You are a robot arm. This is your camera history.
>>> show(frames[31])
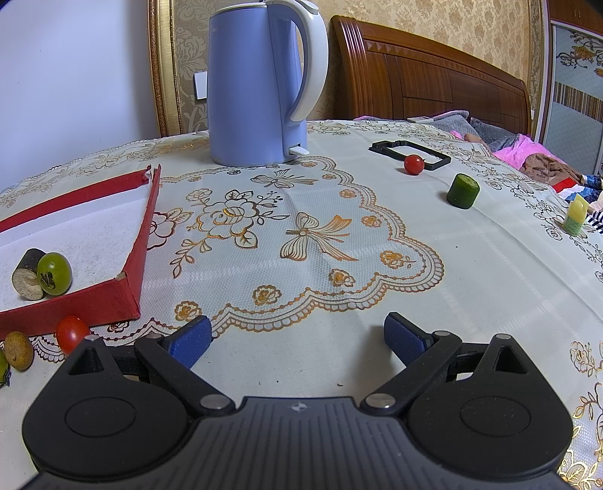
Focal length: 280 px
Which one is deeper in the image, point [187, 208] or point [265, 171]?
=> point [265, 171]
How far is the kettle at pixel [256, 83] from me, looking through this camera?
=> approx. 29.7 centimeters
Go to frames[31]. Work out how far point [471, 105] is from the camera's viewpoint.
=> approx. 111.3 centimeters
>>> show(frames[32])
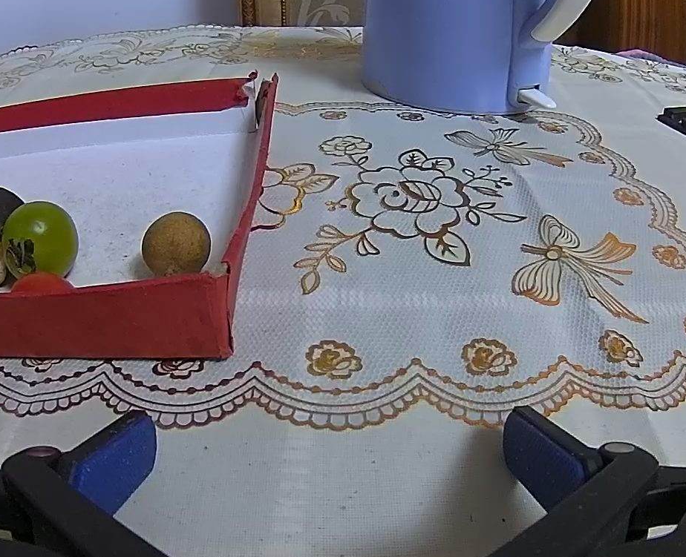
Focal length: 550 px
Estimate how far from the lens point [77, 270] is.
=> approx. 21.1 centimeters
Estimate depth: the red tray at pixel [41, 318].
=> approx. 15.7 centimeters
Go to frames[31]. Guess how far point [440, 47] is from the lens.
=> approx. 92.7 centimeters
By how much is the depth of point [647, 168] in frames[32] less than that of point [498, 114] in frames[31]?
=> 93.1 centimeters
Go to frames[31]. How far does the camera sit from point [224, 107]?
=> approx. 31.9 centimeters
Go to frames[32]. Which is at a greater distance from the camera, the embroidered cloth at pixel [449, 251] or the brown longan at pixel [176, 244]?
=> the embroidered cloth
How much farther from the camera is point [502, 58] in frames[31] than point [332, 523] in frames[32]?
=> 103.6 centimeters
